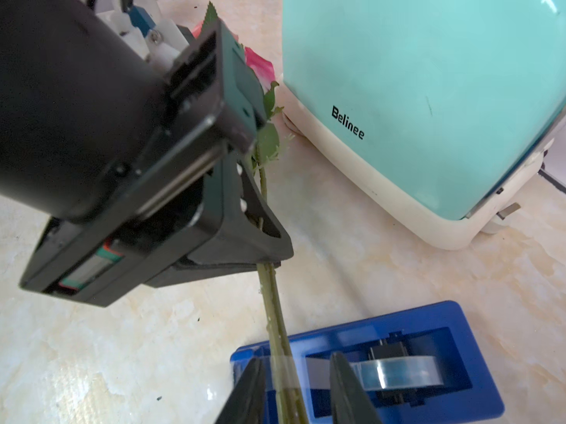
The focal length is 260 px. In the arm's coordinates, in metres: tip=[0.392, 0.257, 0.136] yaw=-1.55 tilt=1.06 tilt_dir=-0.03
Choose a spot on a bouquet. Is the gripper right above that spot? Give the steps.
Bouquet: at (274, 312)
Spot straight below the gripper: (295, 375)
Offset right in the image ≈ -0.010 m
Offset up in the image ≈ 0.025 m
Image right, in the arm's axes = (cos(yaw), sin(yaw)) = (cos(-1.55), sin(-1.55)) = (0.021, -1.000)
Image up, in the arm's axes = (-sin(yaw), cos(yaw)) = (1.000, 0.021)
Move = offset right × image right + offset up × image up = -0.010 × (0.021, -1.000) + 0.025 × (1.000, 0.021) = (0.025, 0.011) m
Target = tip + move = (0.392, 0.257) + (0.025, 0.011) = (0.417, 0.268) m
Length of the move = √(0.025² + 0.011²) = 0.027 m
Lined up (within 0.02 m)? 0.027 ≥ 0.02, so no
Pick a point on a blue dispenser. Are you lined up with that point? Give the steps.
Blue dispenser: at (477, 360)
Spot straight below the gripper: (295, 375)
Offset right in the image ≈ 0.108 m
Offset up in the image ≈ 0.012 m
Image right, in the arm's axes = (cos(yaw), sin(yaw)) = (cos(-1.55), sin(-1.55)) = (0.021, -1.000)
Image up, in the arm's axes = (-sin(yaw), cos(yaw)) = (1.000, 0.021)
Move = offset right × image right + offset up × image up = 0.108 × (0.021, -1.000) + 0.012 × (1.000, 0.021) = (0.014, -0.108) m
Target = tip + move = (0.392, 0.257) + (0.014, -0.108) = (0.406, 0.149) m
Length of the move = √(0.014² + (-0.108)²) = 0.109 m
Lined up (within 0.02 m)? 0.109 ≥ 0.02, so no
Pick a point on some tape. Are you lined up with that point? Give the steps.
Tape: at (401, 372)
Spot straight below the gripper: (295, 375)
Offset right in the image ≈ 0.055 m
Offset up in the image ≈ 0.004 m
Image right, in the arm's axes = (cos(yaw), sin(yaw)) = (cos(-1.55), sin(-1.55)) = (0.021, -1.000)
Image up, in the arm's axes = (-sin(yaw), cos(yaw)) = (1.000, 0.021)
Move = offset right × image right + offset up × image up = 0.055 × (0.021, -1.000) + 0.004 × (1.000, 0.021) = (0.005, -0.055) m
Target = tip + move = (0.392, 0.257) + (0.005, -0.055) = (0.397, 0.202) m
Length of the move = √(0.005² + (-0.055)²) = 0.055 m
Lined up (within 0.02 m)? 0.055 ≥ 0.02, so no
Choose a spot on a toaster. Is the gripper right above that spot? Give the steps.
Toaster: at (437, 99)
Spot straight below the gripper: (295, 375)
Offset right in the image ≈ 0.092 m
Offset up in the image ≈ 0.151 m
Image right, in the arm's axes = (cos(yaw), sin(yaw)) = (cos(-1.55), sin(-1.55)) = (0.021, -1.000)
Image up, in the arm's axes = (-sin(yaw), cos(yaw)) = (1.000, 0.021)
Move = offset right × image right + offset up × image up = 0.092 × (0.021, -1.000) + 0.151 × (1.000, 0.021) = (0.153, -0.089) m
Target = tip + move = (0.392, 0.257) + (0.153, -0.089) = (0.545, 0.168) m
Length of the move = √(0.153² + (-0.089)²) = 0.177 m
Lined up (within 0.02 m)? 0.177 ≥ 0.02, so no
